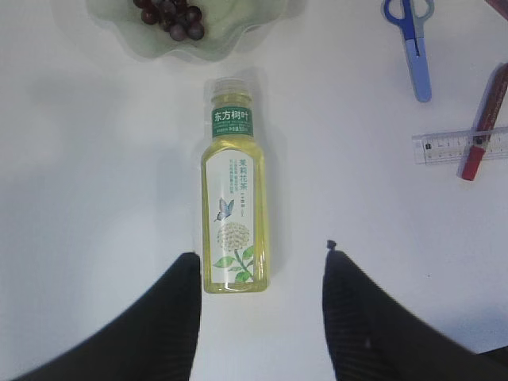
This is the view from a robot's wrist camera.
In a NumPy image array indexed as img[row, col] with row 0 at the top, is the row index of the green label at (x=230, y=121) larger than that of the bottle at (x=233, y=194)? no
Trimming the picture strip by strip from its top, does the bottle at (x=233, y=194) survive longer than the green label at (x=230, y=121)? yes
